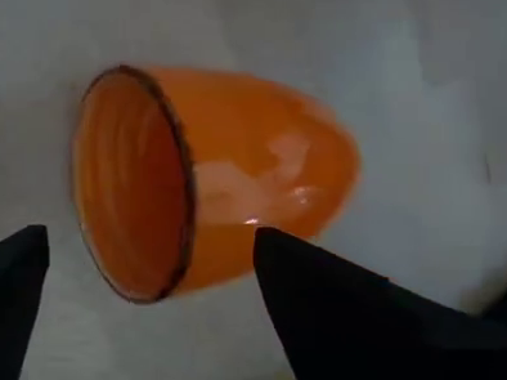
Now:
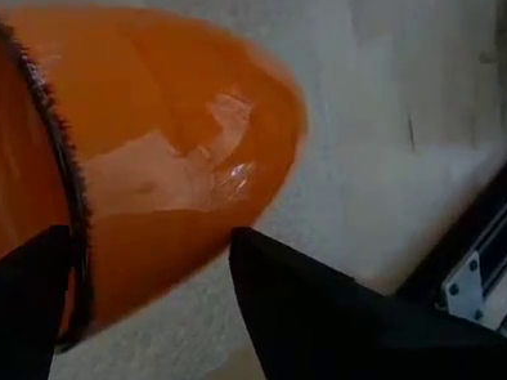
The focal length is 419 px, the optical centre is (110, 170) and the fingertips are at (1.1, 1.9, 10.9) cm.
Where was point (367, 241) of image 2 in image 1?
[441, 272]
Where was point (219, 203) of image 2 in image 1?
[284, 214]
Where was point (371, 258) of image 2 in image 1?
[445, 288]
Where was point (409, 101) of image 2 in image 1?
[484, 143]
